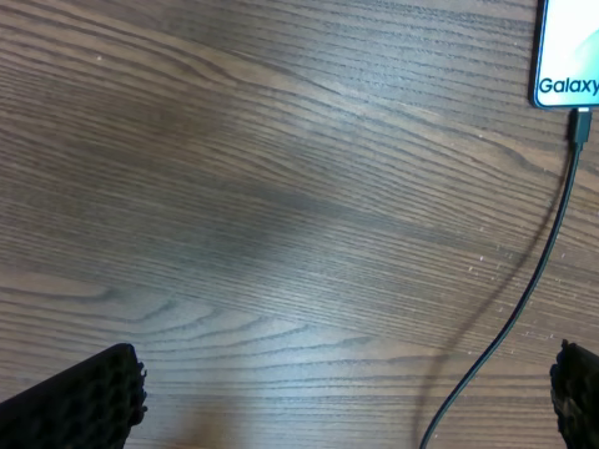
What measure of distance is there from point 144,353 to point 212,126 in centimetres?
16.7

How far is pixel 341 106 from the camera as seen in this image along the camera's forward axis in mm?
247

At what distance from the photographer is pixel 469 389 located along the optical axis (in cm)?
31.9

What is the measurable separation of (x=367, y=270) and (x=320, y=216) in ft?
0.17

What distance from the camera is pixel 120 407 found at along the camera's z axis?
89 millimetres

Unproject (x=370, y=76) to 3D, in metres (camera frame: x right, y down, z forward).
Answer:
(0.043, -0.089, 0.242)

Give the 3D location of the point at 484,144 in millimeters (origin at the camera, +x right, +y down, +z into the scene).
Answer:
(122, -53, 257)

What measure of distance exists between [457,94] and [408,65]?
1.44 inches

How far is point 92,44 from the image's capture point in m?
0.23

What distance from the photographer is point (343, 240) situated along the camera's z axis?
27.4cm

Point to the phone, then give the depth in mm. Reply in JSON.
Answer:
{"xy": [595, 45], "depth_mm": 231}

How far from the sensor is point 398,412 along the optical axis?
12.69 inches

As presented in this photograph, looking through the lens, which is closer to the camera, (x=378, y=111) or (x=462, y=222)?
(x=378, y=111)

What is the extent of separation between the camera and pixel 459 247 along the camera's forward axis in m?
0.28

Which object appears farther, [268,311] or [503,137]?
[268,311]

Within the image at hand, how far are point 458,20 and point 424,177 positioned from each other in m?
0.10

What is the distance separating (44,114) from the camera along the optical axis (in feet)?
0.80

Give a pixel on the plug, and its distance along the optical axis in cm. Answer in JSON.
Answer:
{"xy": [580, 125], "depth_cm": 24.7}

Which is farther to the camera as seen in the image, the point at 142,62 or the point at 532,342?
the point at 532,342

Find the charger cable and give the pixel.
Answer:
(523,299)
